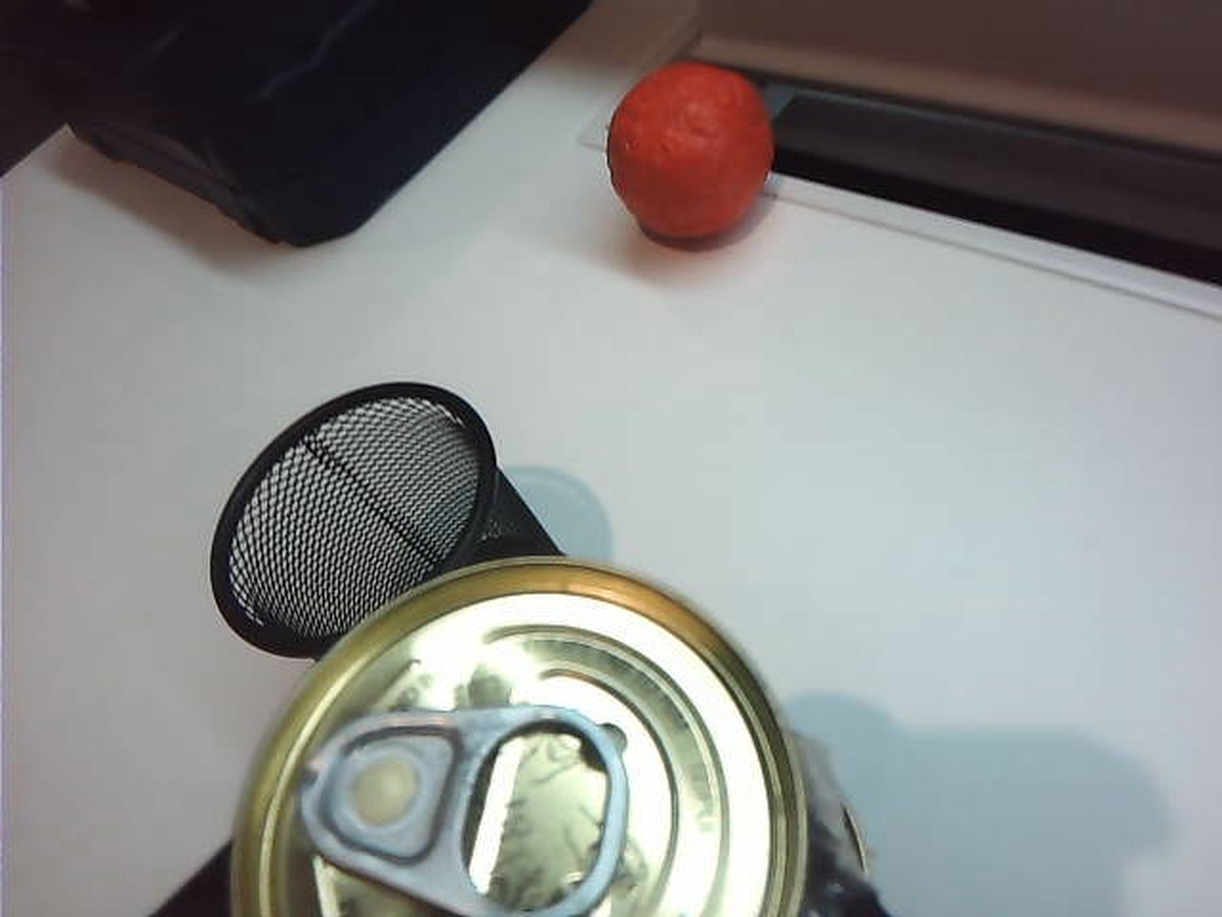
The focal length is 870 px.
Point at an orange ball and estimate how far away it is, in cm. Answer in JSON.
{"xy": [690, 142], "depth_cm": 36.1}
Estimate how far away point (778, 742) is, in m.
0.09
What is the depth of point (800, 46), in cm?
46.6
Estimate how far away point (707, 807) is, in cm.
8.4
